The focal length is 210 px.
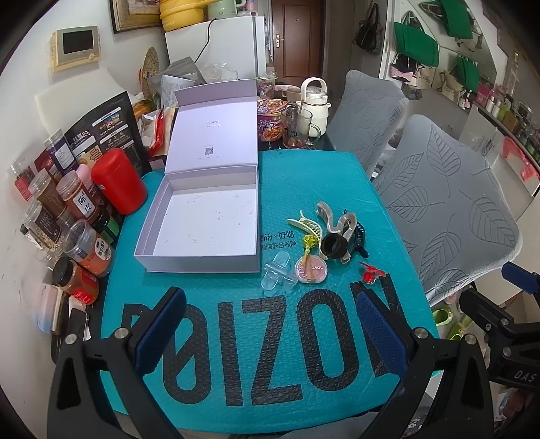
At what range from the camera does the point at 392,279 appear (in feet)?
1.062

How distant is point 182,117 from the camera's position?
462 millimetres

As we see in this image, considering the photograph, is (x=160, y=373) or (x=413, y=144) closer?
(x=160, y=373)

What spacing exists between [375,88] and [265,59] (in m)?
0.567

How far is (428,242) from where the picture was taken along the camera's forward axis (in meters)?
0.389

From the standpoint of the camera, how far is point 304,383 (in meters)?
0.234

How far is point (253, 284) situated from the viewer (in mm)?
334

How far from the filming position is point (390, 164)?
1.641 ft

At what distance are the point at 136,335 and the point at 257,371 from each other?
25.2 cm

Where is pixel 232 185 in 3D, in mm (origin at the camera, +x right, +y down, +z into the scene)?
(-86, -100, 472)

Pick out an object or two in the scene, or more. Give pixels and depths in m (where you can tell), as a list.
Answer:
- red canister (118,181): 0.370 m
- clear clip (275,277)
- black ring (334,246)
- teal mat (304,189): 0.459 m
- red clip (370,272): 0.321 m
- open white box (203,226): 0.407 m

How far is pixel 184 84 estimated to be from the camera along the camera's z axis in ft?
1.623

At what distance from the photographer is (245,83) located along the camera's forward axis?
1.421ft

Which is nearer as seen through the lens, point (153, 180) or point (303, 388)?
point (303, 388)

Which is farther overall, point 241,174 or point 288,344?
point 241,174

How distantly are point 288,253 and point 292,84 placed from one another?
157.62 inches

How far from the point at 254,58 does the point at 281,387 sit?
1.226 meters

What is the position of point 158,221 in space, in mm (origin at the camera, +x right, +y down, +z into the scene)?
(-237, -15, 399)
